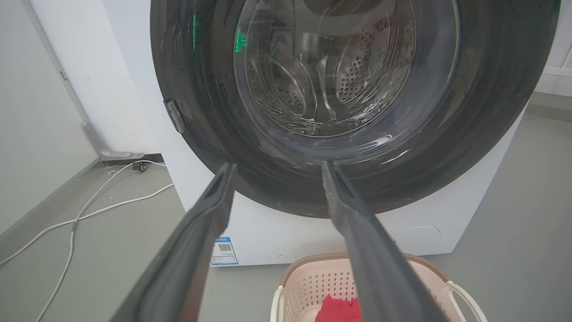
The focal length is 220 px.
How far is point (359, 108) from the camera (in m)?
0.399
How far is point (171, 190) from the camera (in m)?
0.896
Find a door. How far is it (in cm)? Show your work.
Location: (447, 156)
Edges: (166, 109), (522, 109)
Span in the image = 522 - 166 = 356 px
Real span ≈ 48.9 cm
Depth = focal length * real span / span in the image = 220 * 48.9 / 356 = 30.2 cm
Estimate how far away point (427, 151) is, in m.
0.340
